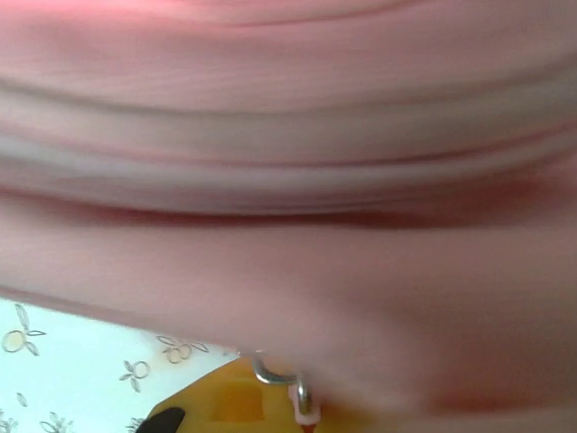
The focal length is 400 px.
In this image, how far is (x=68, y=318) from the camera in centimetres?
15.1

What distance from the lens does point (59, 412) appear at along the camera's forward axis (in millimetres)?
140

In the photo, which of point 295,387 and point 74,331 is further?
point 74,331

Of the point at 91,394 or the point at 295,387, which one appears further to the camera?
the point at 91,394

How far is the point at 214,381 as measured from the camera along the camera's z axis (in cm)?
7.3

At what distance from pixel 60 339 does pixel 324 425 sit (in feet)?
0.412

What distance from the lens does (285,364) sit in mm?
79

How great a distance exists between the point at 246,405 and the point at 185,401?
1.2cm

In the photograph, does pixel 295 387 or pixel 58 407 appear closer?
pixel 295 387

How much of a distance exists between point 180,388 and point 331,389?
0.280ft

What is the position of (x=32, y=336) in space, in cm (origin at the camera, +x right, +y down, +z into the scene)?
(-9.6, 4.5, 15.0)

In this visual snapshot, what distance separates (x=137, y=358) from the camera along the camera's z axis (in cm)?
14.2

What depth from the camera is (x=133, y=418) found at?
13.5 cm

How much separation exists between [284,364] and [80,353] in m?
0.102

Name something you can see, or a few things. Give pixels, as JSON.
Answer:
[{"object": "small metal ring", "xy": [278, 377]}]

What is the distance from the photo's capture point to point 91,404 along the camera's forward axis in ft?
0.456

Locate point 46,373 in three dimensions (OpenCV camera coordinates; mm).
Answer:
(-87, 57, 145)

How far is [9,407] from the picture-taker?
0.143 metres
